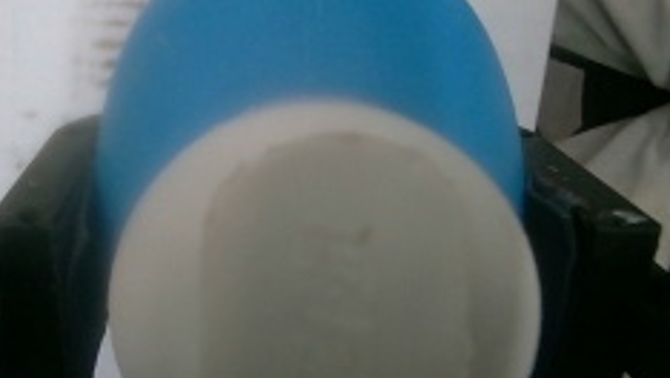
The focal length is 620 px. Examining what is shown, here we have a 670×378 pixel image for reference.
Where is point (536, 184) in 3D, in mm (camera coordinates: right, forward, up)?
(28, 93, 1)

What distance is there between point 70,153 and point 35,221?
20 mm

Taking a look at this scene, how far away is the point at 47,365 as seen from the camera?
7.4cm

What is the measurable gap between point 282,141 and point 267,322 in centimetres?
1.9

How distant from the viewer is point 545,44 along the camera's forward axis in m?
0.350

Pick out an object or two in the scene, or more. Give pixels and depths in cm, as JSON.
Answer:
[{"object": "matt white cap", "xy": [324, 296], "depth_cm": 6.7}]

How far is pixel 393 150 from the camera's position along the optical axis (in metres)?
0.068

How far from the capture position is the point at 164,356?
0.067m

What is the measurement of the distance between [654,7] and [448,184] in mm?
473

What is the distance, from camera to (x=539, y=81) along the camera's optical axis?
355 mm

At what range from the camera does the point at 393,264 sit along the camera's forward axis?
6.8cm

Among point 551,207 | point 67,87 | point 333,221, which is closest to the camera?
point 333,221

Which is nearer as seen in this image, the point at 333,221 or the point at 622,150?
the point at 333,221

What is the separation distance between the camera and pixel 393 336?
0.227 feet

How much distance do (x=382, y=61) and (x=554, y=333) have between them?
42mm

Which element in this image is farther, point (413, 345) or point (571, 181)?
point (571, 181)

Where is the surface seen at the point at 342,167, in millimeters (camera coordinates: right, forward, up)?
(1, 67, 2)

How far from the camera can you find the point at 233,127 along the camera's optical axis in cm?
6.8
